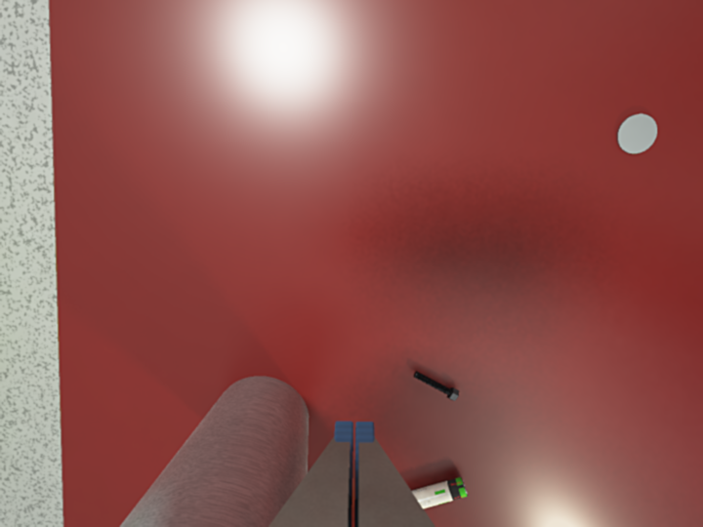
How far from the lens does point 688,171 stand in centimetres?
21.4

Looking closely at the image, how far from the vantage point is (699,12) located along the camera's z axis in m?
0.195

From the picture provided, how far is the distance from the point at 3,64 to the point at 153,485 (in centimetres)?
108.4

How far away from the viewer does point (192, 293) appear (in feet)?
0.778

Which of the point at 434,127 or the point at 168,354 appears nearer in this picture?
the point at 434,127

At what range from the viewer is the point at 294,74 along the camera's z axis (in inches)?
8.11

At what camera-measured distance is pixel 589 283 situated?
0.755ft

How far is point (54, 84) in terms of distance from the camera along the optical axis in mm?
210

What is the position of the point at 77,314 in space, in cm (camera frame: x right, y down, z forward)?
(-15.0, 2.8, 24.2)

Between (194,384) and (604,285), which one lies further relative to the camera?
(194,384)

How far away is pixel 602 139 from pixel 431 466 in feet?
0.663

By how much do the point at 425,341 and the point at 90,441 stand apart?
0.209 metres

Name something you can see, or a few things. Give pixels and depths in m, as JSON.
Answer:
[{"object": "coin", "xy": [637, 134], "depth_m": 0.208}, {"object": "battery", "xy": [440, 493], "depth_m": 0.258}, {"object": "cup", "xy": [233, 462], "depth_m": 0.174}, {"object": "bolt", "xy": [437, 385], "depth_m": 0.244}]

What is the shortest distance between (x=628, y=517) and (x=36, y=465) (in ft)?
4.604

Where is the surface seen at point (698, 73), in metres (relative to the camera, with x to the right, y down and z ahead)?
(0.159, -0.087, 0.202)

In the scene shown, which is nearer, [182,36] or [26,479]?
[182,36]

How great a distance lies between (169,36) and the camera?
0.665 feet

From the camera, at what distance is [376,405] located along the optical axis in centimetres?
25.3
